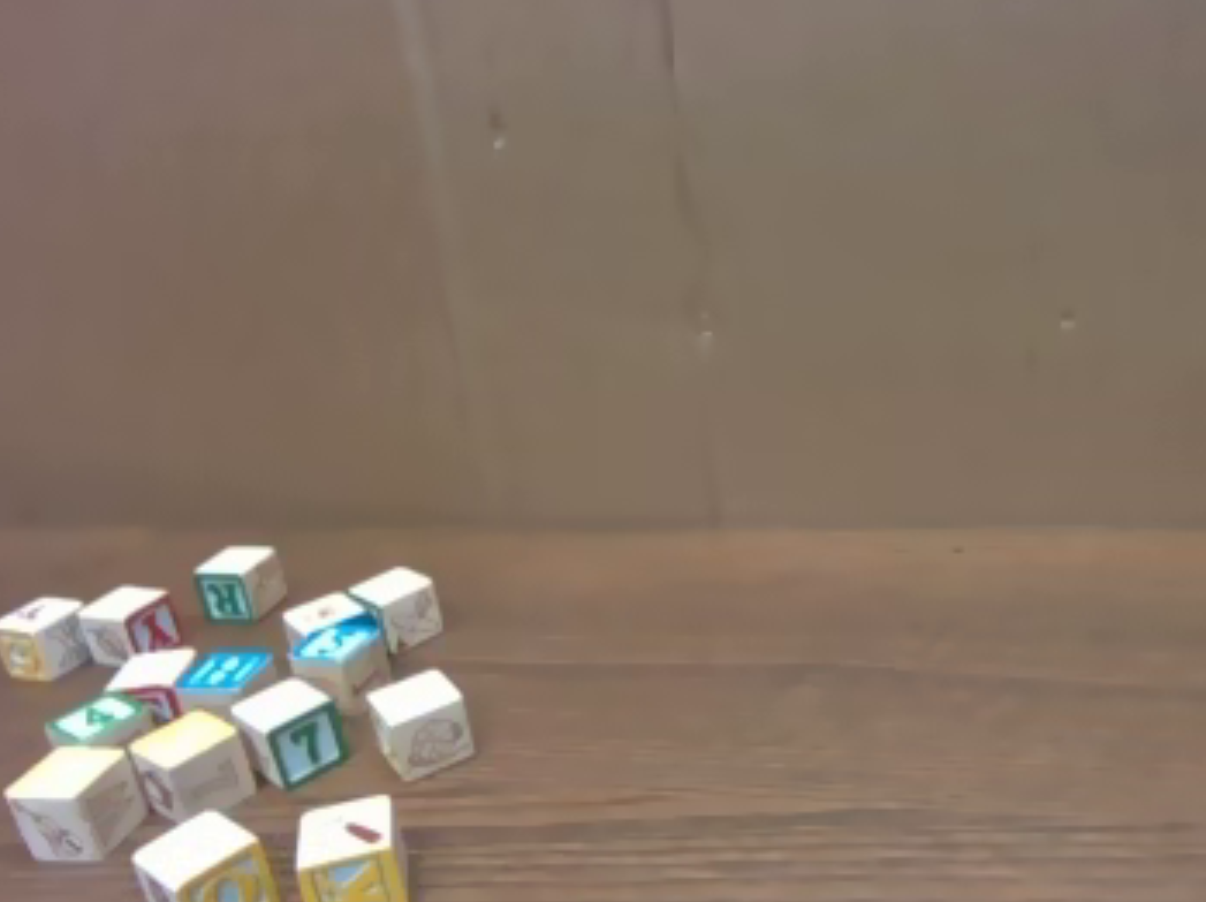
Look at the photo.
Prompt: How wide is the butterfly cube near (419,713) from the gripper's point of view?
A) 3.2 centimeters
B) 6.5 centimeters
Response: A) 3.2 centimeters

Prompt: How much distance lies between the blue-faced cube near (288,724) and the yellow-faced cube near (350,834), point to point?
A) 4.7 centimeters
B) 8.9 centimeters
Response: B) 8.9 centimeters

